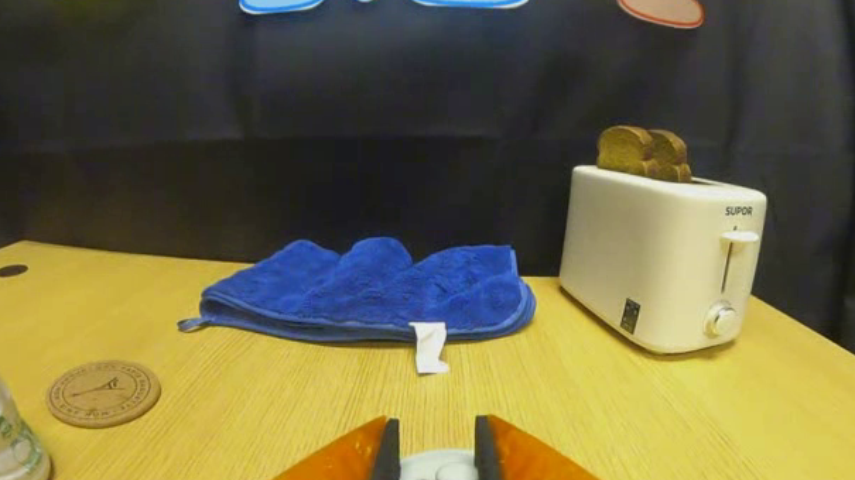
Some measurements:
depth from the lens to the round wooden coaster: Approximately 23.2 cm
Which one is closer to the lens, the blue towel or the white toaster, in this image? The white toaster
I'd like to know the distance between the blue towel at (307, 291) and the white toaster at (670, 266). Approximately 32.4 cm
